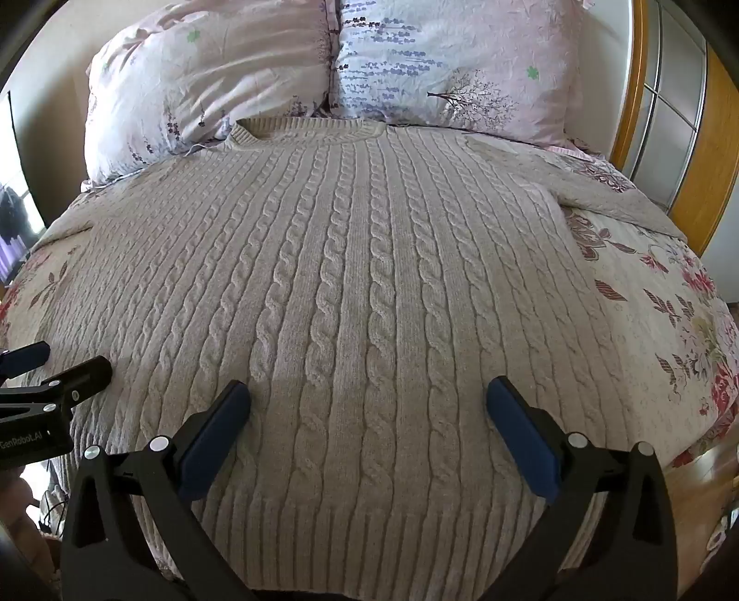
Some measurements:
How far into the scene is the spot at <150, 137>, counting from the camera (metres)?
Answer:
0.30 metres
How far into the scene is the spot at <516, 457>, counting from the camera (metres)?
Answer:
0.08 metres
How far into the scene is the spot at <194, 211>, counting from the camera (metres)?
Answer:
0.21 metres
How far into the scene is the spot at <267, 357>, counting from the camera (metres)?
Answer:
0.12 metres
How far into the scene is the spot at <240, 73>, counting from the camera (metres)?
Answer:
0.28 metres
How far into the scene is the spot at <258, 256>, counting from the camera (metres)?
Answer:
0.17 metres
